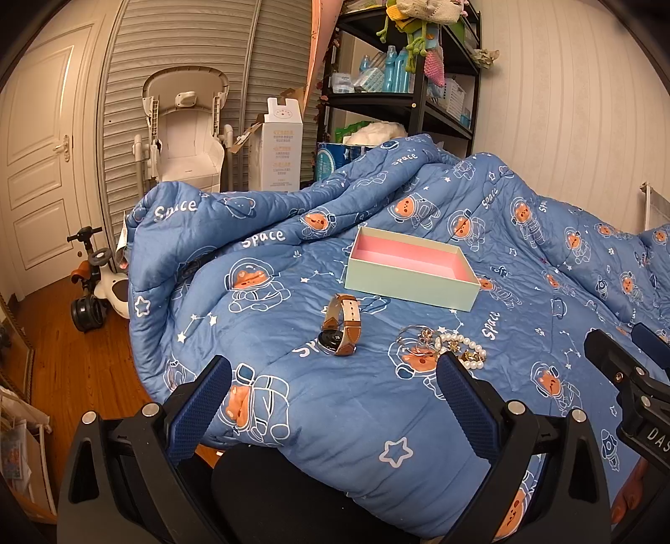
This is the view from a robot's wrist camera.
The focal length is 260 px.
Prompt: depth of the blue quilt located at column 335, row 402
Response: 20.0 centimetres or so.

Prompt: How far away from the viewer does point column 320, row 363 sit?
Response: About 23.8 centimetres.

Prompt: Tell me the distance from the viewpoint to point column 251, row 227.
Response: I'd estimate 39.8 centimetres.

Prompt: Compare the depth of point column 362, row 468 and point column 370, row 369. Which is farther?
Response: The more distant is point column 370, row 369.

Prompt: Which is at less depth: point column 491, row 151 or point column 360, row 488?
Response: That's point column 360, row 488.

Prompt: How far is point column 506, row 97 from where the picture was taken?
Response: Roughly 94.3 centimetres from the viewpoint.

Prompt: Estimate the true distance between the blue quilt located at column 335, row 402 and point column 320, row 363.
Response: About 4.7 centimetres, straight-line.

